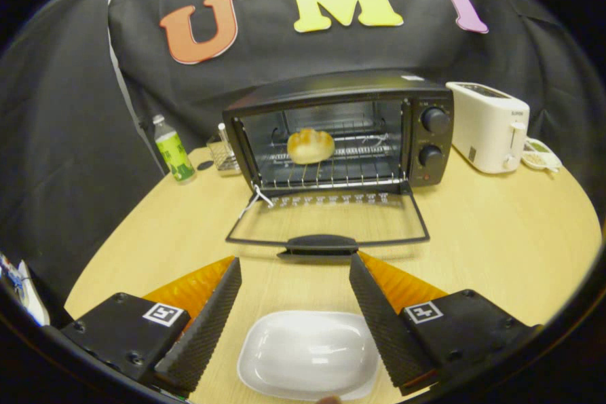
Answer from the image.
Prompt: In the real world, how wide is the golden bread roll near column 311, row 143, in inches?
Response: 2.8in

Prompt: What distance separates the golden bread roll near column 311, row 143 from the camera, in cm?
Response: 32.8cm

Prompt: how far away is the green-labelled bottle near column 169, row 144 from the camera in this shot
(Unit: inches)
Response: 18.2in

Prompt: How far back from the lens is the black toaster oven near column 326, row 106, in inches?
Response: 10.5in

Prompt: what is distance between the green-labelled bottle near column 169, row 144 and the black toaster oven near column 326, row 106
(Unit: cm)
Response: 38.8cm

